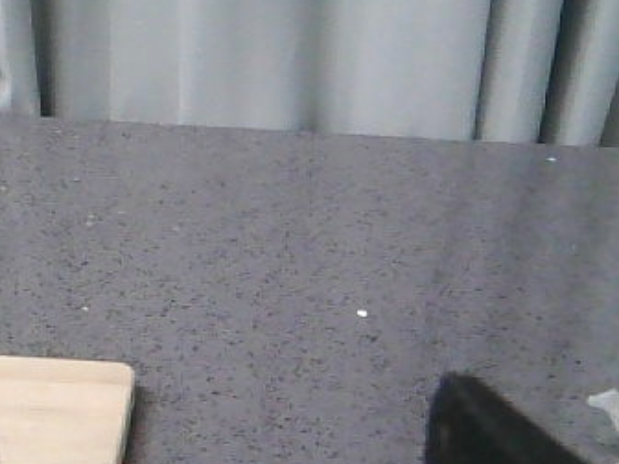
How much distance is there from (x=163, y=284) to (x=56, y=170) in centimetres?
16.2

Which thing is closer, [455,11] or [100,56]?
[455,11]

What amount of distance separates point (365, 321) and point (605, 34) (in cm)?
33.3

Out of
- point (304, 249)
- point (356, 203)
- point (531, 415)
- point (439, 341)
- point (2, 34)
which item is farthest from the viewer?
point (2, 34)

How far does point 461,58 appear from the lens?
0.692 metres

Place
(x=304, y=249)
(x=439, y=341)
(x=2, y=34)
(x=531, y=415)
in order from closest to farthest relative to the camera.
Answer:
(x=531, y=415)
(x=439, y=341)
(x=304, y=249)
(x=2, y=34)

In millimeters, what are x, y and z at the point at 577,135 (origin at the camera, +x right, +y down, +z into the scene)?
(209, -77, 738)

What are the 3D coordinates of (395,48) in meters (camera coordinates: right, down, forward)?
(0.064, -0.139, 0.690)

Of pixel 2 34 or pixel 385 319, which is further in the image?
pixel 2 34

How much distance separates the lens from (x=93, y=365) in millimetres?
420

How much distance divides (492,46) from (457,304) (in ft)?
0.858

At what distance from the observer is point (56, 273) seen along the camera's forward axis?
1.685 ft

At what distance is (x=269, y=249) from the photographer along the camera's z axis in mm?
557

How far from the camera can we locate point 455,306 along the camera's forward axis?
521 mm

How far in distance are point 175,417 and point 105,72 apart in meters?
0.385

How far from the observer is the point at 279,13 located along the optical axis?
67.0 cm

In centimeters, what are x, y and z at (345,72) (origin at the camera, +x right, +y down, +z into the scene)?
(2.8, -12.5, 70.8)

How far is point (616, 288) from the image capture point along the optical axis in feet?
1.809

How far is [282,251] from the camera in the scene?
0.557m

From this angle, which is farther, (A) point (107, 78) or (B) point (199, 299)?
(A) point (107, 78)

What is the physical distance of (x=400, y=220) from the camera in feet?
1.977

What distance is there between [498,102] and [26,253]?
0.384 m

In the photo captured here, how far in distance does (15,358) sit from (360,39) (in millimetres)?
385
